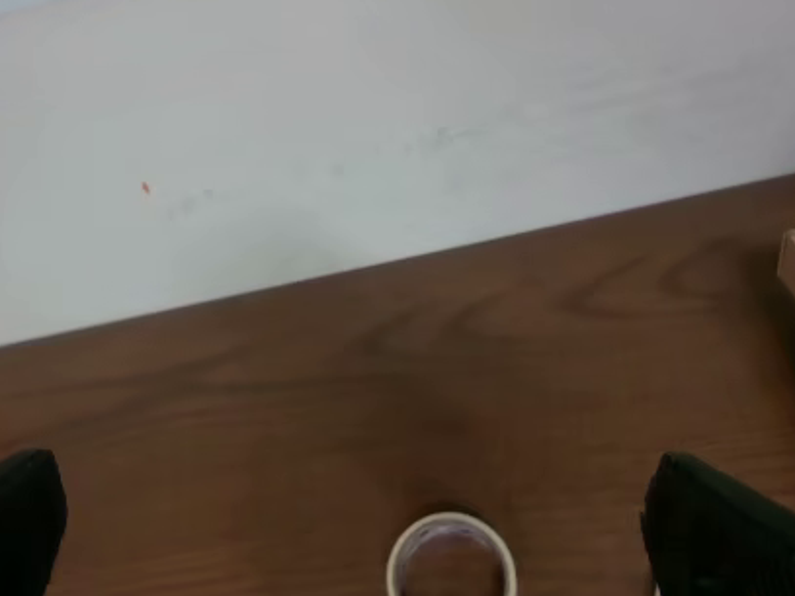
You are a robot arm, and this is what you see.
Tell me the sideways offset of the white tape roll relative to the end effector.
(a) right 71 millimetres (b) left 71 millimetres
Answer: a
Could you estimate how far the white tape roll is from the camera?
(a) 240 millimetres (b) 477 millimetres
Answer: b
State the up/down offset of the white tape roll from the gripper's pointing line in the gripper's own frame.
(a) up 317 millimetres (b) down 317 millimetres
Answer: b
